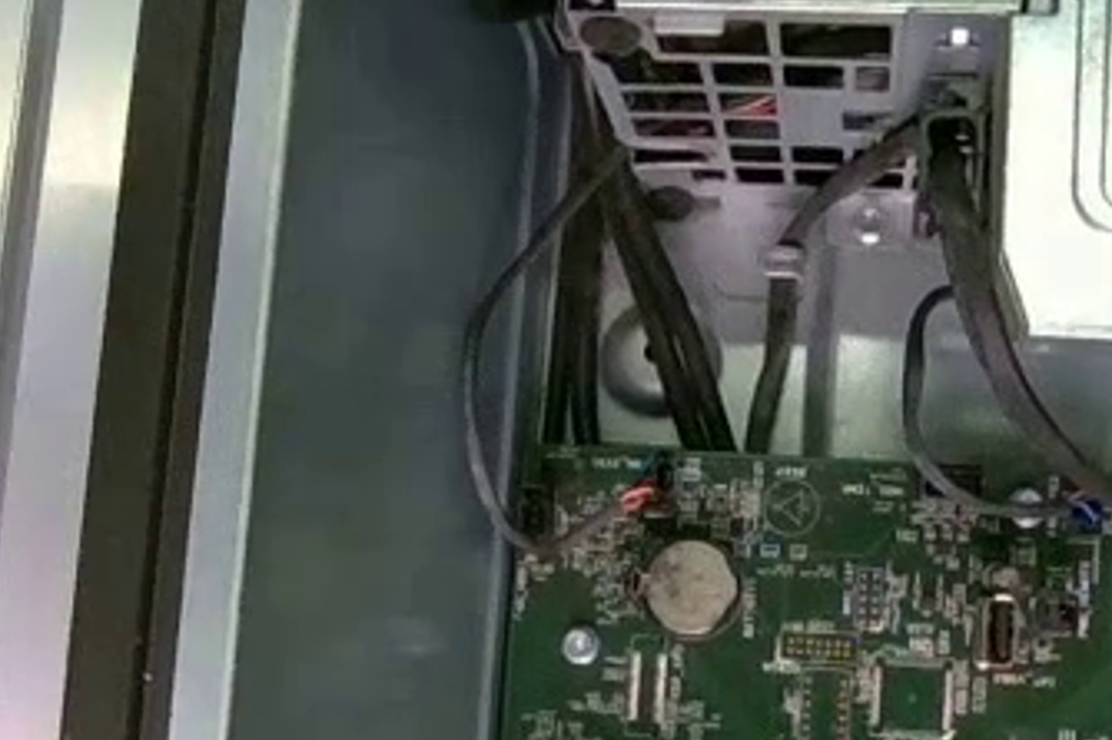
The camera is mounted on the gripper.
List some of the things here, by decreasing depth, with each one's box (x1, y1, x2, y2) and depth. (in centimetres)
- black cable: [541, 136, 604, 448]; 30.2 cm
- black cable: [604, 169, 737, 451]; 29.7 cm
- black cable: [900, 289, 1069, 524]; 27.8 cm
- black cable: [744, 119, 923, 455]; 26.0 cm

